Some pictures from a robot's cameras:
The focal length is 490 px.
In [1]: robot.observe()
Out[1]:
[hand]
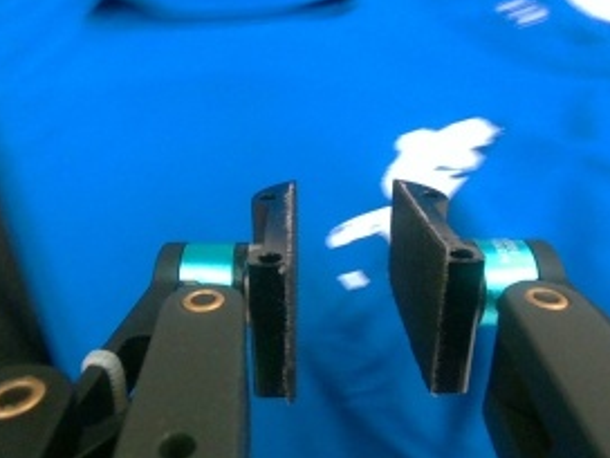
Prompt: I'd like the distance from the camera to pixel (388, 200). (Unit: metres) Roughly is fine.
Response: 0.16 meters

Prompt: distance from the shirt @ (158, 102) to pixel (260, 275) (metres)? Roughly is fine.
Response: 0.13 meters

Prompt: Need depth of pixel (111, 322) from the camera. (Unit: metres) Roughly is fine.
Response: 0.14 meters

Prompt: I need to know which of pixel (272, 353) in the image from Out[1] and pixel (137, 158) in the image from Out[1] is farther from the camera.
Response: pixel (137, 158) in the image from Out[1]

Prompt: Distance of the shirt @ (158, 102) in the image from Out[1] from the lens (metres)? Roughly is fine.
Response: 0.19 meters

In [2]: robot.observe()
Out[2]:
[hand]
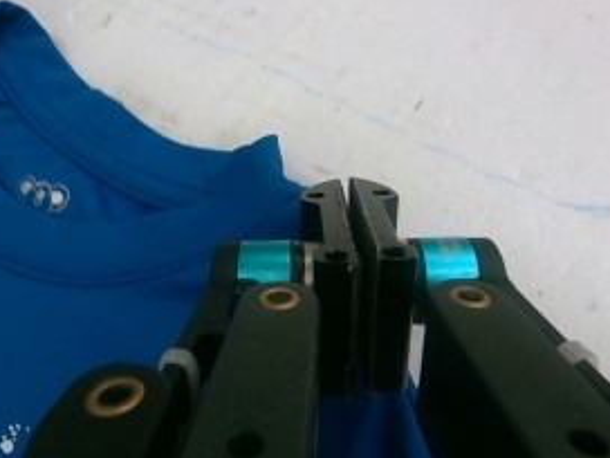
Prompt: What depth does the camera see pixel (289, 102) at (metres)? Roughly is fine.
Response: 0.16 meters

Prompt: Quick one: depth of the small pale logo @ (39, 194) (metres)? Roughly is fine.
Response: 0.13 meters

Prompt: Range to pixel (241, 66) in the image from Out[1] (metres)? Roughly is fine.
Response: 0.20 meters

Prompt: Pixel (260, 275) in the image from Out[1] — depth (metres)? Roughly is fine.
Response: 0.08 meters

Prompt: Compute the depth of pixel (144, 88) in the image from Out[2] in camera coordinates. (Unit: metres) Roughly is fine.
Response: 0.17 meters

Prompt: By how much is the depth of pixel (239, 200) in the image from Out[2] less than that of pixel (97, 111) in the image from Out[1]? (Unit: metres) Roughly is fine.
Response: 0.07 meters

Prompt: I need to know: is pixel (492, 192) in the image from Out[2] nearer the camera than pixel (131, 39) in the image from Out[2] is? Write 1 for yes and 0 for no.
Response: 1

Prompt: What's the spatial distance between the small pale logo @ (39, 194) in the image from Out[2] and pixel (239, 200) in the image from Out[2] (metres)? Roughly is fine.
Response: 0.06 meters

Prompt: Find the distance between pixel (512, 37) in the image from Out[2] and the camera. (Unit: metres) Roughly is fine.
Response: 0.17 meters

